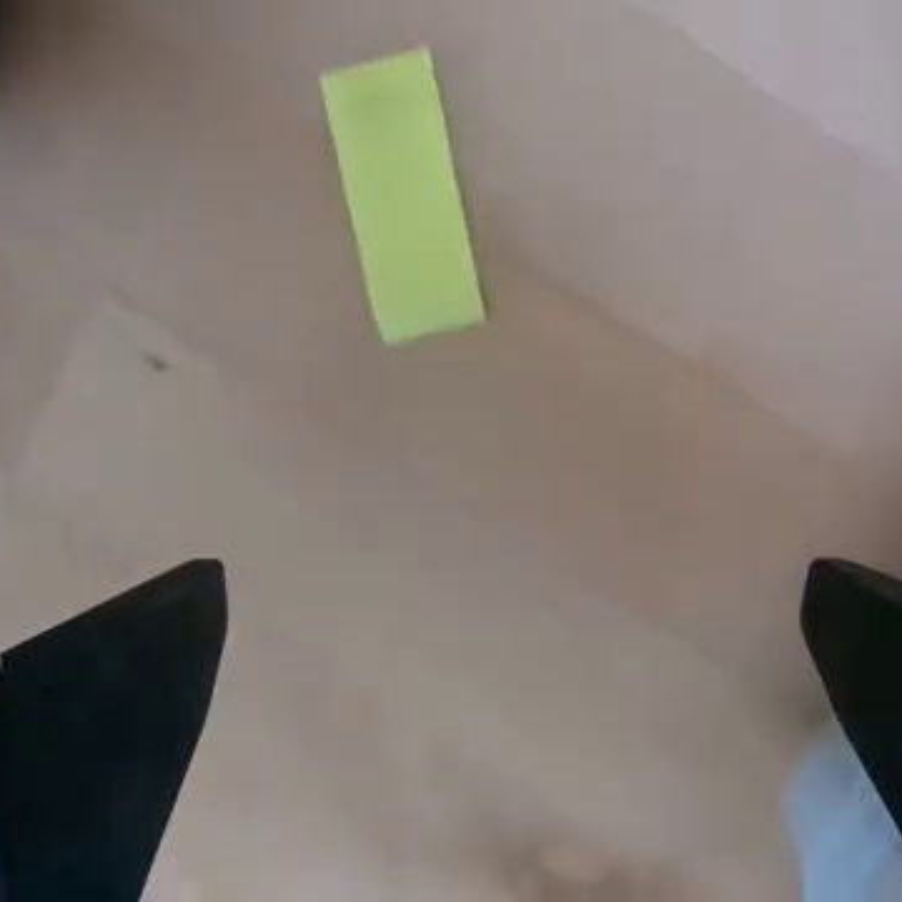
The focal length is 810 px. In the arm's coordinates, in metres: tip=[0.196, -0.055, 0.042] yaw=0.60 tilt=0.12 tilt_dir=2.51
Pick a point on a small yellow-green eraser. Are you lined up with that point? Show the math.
Small yellow-green eraser: at (382, 96)
Going straight down, the gripper lands at: (487, 487)
Offset right in the image ~ -0.020 m
Offset up in the image ~ 0.075 m
Image right, in the arm's axes = (cos(yaw), sin(yaw)) = (cos(0.60), sin(0.60)) = (0.825, 0.565)
Image up, in the arm's axes = (-sin(yaw), cos(yaw)) = (-0.565, 0.825)
Move = offset right * image right + offset up * image up = -0.020 * (0.825, 0.565) + 0.075 * (-0.565, 0.825) = (-0.059, 0.051) m
Goal = tip + move = (0.196, -0.055) + (-0.059, 0.051) = (0.137, -0.004) m
Length of the move = sqrt((-0.059)**2 + 0.051**2) = 0.078 m
Lined up (within 0.02 m)? 0.078 >= 0.02, so no
